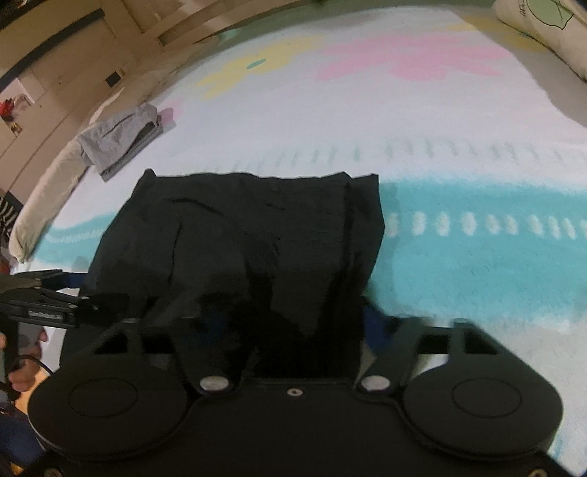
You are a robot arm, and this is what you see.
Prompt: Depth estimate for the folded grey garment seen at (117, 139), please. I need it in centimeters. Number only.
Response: 47.1

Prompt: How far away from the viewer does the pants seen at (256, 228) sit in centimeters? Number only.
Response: 18.4

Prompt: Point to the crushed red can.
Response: can't see any crushed red can

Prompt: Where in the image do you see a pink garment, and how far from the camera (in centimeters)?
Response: not in the image

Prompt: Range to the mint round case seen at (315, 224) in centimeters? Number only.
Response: not found

